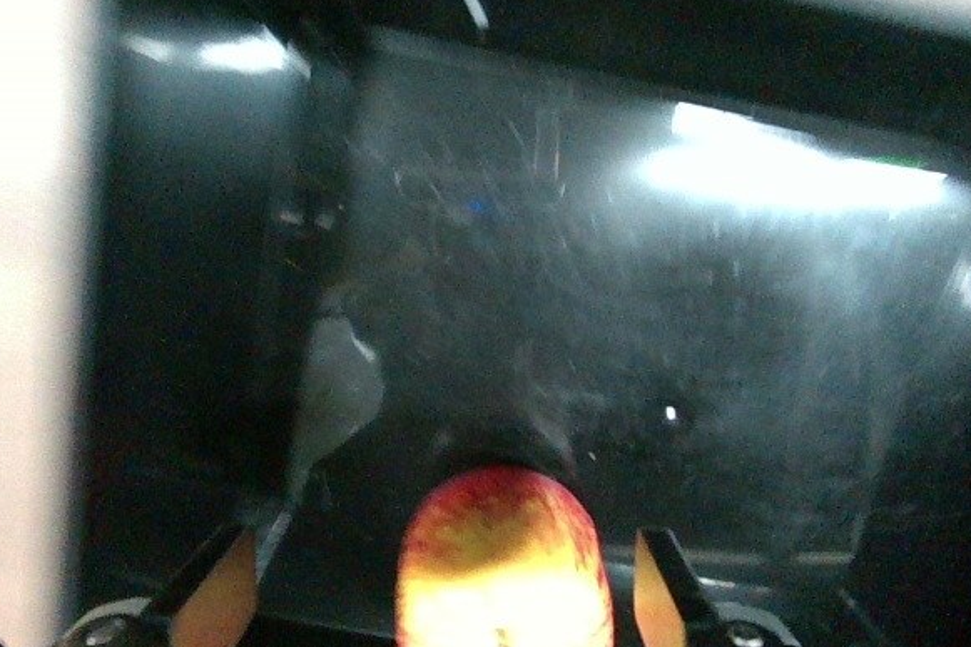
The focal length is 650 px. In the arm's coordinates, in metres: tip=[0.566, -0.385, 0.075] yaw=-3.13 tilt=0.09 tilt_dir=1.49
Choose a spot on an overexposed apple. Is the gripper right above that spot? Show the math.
Overexposed apple: pixel (507, 592)
Where the gripper would land: (454, 500)
Offset right in the picture ≈ 0.016 m
Offset up in the picture ≈ -0.014 m
Picture right, in the arm's axes = (cos(yaw), sin(yaw)) = (cos(-3.13), sin(-3.13)) = (-1.000, -0.012)
Picture up, in the arm's axes = (-sin(yaw), cos(yaw)) = (0.012, -1.000)
Move = offset right × picture right + offset up × picture up = 0.016 × (-1.000, -0.012) + (-0.014) × (0.012, -1.000) = (-0.016, 0.014) m
Goal = tip + move = (0.566, -0.385) + (-0.016, 0.014) = (0.550, -0.371) m
Distance to move = √((-0.016)² + 0.014²) = 0.021 m
Lined up (within 0.02 m)? 0.021 ≥ 0.02, so no
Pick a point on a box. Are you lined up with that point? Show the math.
Box: pixel (615, 244)
Where the gripper would land: (454, 500)
Offset right in the picture ≈ 0.055 m
Offset up in the picture ≈ 0.075 m
Picture right, in the arm's axes = (cos(yaw), sin(yaw)) = (cos(-3.13), sin(-3.13)) = (-1.000, -0.012)
Picture up, in the arm's axes = (-sin(yaw), cos(yaw)) = (0.012, -1.000)
Move = offset right × picture right + offset up × picture up = 0.055 × (-1.000, -0.012) + 0.075 × (0.012, -1.000) = (-0.054, -0.076) m
Goal = tip + move = (0.566, -0.385) + (-0.054, -0.076) = (0.512, -0.461) m
Distance to move = √((-0.054)² + (-0.076)²) = 0.093 m
Lined up (within 0.02 m)? 0.093 ≥ 0.02, so no
